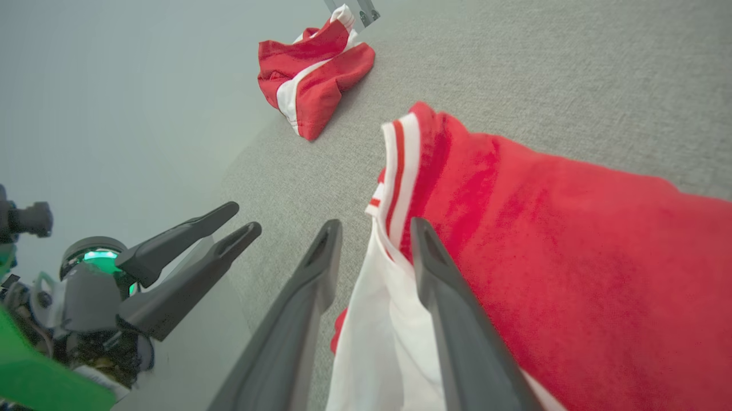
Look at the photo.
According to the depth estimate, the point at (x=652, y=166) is 5.2 in from the camera.
